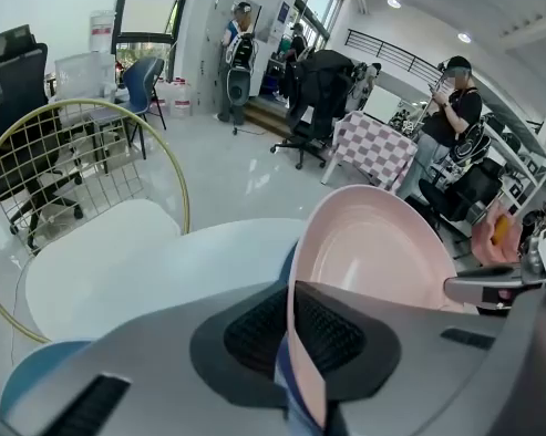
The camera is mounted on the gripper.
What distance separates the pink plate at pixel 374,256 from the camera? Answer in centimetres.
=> 15.9 cm.
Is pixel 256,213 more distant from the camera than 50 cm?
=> Yes.
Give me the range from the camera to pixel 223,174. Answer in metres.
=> 1.351 m.
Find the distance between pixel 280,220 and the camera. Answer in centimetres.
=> 22.3 cm.
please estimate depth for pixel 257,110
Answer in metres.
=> 2.330 m.
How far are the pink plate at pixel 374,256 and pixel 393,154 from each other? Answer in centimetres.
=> 135.1 cm.
